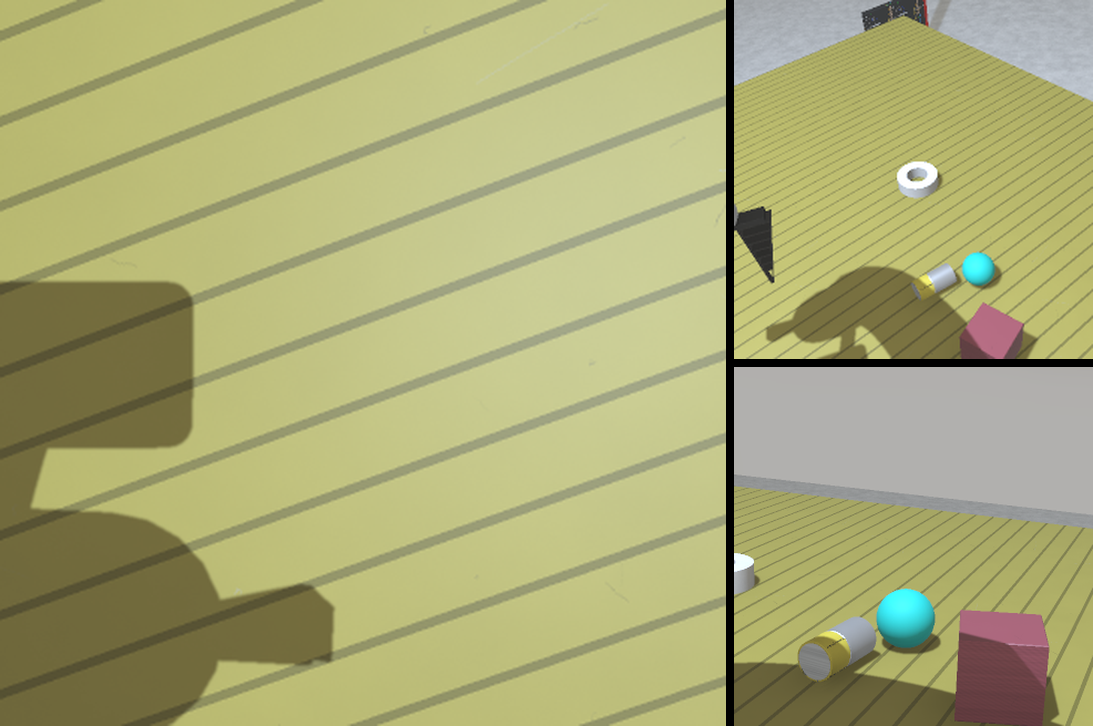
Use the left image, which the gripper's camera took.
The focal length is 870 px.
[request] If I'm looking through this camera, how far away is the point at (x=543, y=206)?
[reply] 24.0 cm
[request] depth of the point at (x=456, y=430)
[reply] 24.4 cm
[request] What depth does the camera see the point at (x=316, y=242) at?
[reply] 24.1 cm
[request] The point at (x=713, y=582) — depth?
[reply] 24.5 cm
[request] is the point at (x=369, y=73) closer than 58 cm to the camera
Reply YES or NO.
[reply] YES
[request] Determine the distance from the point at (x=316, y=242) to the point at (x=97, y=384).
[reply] 7.3 cm
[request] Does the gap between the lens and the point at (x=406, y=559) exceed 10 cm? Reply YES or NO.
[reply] YES
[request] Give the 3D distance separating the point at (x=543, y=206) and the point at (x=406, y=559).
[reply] 10.5 cm
